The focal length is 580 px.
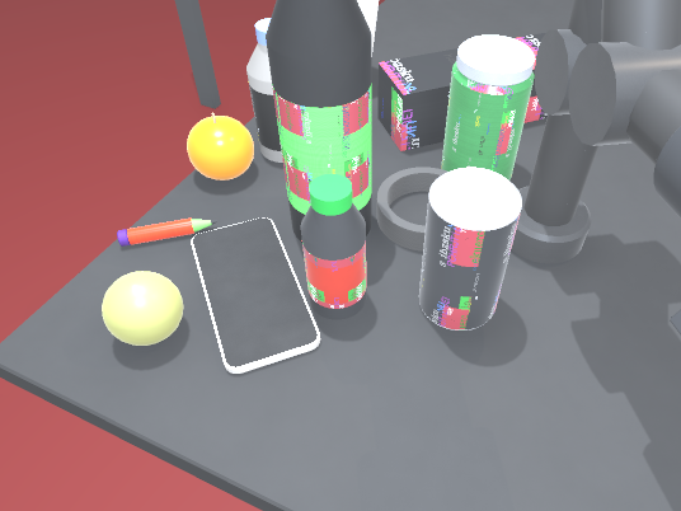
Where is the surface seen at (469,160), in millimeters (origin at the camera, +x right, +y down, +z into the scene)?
(125, -92, 553)

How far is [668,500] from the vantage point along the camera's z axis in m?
0.364

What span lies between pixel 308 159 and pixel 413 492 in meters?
0.259

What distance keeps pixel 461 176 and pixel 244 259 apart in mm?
212

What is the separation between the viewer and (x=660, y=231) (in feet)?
1.758

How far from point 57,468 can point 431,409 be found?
3.367ft

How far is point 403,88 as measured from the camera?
0.591 metres

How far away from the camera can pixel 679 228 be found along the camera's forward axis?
539mm

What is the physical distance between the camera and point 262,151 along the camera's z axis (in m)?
0.634

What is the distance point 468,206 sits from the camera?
0.389 meters

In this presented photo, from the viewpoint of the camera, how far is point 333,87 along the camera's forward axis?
1.362ft

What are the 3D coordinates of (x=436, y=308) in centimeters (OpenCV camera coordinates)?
(7.7, 4.2, 45.4)

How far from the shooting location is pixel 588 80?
0.338m

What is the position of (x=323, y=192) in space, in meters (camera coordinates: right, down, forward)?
(-0.011, -0.044, 0.405)

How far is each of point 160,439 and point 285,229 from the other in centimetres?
22.1

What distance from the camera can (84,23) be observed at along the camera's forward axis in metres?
2.491
